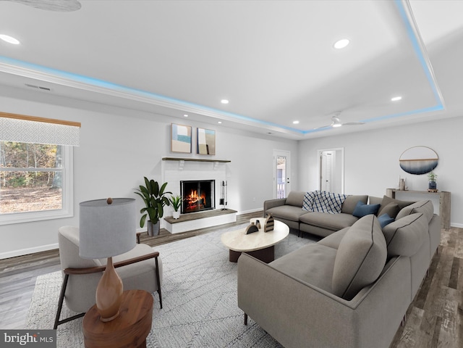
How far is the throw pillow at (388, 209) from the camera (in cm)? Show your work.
Endpoints: (379, 211), (399, 211)
True span ≈ 28.5 cm
Span in pixels = 399 - 379 = 20 px
Focal length ≈ 200 px
Depth = focal length * true span / span in pixels = 200 * 28.5 / 20 = 285.0 cm
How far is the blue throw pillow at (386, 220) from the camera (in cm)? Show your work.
Endpoints: (380, 226), (393, 218)
True span ≈ 16.5 cm
Span in pixels = sqrt((393 - 380)^2 + (226 - 218)^2) = 15 px
Depth = focal length * true span / span in pixels = 200 * 16.5 / 15 = 220.0 cm
